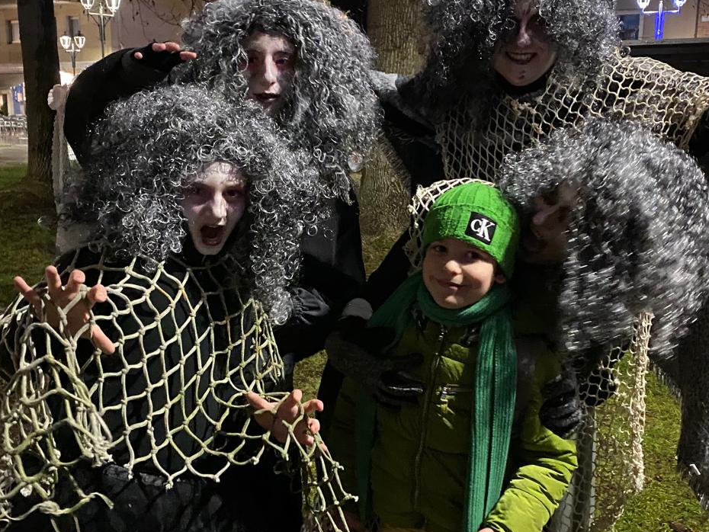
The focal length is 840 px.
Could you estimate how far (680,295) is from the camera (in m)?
1.59

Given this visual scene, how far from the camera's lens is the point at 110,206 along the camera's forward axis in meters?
1.70

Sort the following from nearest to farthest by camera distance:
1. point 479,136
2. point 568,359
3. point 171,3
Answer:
point 568,359 < point 479,136 < point 171,3

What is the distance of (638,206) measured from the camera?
1517 millimetres

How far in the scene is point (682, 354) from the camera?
2.38m

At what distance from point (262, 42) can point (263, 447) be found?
3.07 ft

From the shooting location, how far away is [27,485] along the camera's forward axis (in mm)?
1497

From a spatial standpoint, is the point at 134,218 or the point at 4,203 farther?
the point at 4,203

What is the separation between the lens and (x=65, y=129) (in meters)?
2.16

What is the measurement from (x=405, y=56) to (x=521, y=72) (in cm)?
487

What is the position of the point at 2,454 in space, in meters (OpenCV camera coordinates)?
(-0.64, 0.34, 1.52)

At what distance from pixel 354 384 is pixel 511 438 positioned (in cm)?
38

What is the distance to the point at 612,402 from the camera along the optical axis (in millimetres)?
2041

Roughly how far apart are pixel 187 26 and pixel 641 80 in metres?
1.14

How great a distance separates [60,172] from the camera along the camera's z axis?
85.2 inches

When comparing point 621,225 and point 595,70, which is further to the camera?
point 595,70

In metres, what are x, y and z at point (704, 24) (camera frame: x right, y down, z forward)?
(13.42, -9.27, 32.50)

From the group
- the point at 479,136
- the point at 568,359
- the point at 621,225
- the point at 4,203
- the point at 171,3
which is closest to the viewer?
the point at 621,225

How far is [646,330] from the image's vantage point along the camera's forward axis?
1807 millimetres

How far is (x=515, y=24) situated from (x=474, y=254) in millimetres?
669

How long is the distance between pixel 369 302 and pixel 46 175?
939 cm

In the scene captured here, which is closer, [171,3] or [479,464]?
[479,464]

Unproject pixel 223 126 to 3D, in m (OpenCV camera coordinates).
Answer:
(-0.26, -0.28, 1.70)
